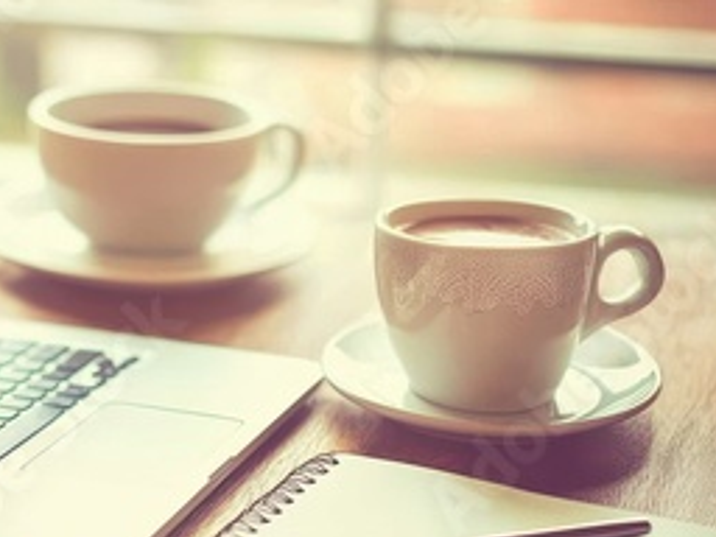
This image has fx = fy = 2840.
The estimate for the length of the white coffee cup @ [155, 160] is 13 cm.
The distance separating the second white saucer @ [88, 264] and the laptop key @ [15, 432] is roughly 23 cm.
